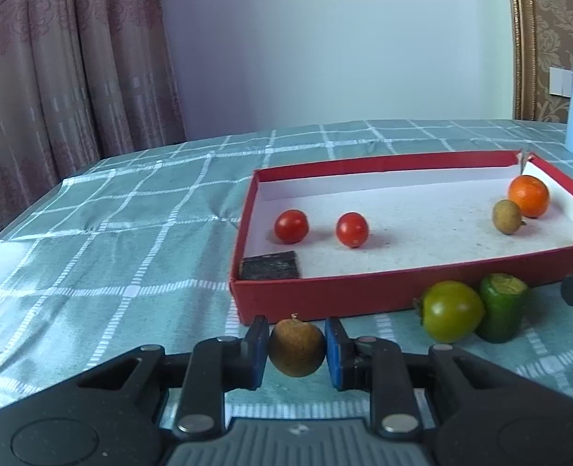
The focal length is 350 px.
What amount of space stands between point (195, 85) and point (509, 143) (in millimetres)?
1136

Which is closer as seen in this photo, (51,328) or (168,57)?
(51,328)

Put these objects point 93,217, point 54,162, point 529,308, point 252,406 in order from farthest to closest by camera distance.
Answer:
point 54,162, point 93,217, point 529,308, point 252,406

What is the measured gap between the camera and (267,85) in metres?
1.185

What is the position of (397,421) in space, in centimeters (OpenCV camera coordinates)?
(2.2, 3.7, 5.9)

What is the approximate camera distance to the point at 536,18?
0.704 m

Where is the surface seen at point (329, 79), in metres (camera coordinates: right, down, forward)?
(0.146, -0.532, 1.120)

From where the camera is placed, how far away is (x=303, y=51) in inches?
42.94

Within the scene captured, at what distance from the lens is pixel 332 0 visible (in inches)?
38.30

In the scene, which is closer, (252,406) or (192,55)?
(252,406)

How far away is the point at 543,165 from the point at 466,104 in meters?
0.862

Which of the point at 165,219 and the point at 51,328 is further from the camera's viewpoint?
the point at 165,219

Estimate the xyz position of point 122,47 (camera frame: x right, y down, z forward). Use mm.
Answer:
(-583, -651, 1001)

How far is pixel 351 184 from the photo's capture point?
0.356m

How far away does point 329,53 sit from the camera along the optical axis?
1074mm

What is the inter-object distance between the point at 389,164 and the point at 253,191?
0.145 metres

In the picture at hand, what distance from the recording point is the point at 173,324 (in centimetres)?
21.5

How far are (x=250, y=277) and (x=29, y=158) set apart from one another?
0.880 metres

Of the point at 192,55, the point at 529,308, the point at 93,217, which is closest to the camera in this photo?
the point at 529,308

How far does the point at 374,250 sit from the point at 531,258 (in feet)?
0.389

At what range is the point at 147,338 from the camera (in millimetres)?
205

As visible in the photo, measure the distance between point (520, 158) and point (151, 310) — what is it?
0.417m

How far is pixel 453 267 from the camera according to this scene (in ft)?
0.587
